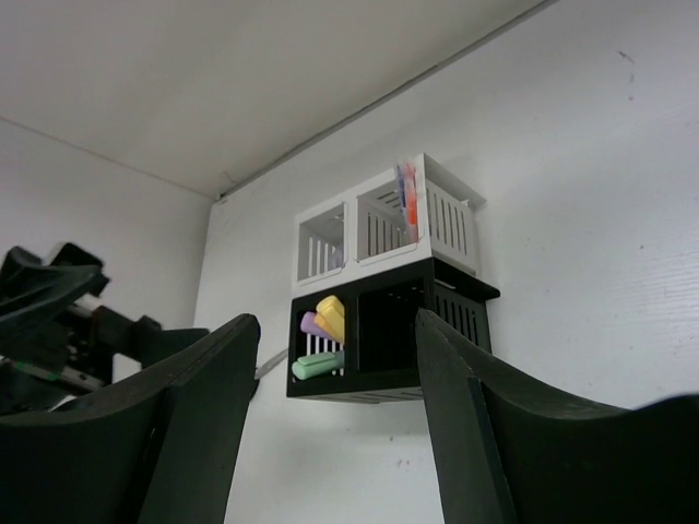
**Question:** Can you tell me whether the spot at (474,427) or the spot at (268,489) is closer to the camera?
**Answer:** the spot at (474,427)

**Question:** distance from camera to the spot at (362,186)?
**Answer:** 45.5 cm

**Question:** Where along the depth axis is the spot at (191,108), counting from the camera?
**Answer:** 74.9 cm

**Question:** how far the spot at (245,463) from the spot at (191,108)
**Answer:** 59.9 cm

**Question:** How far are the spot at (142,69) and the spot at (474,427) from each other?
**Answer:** 76.4 cm

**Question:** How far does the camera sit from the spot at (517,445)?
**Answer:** 5.8 cm

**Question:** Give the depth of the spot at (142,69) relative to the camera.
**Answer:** 66.9 cm

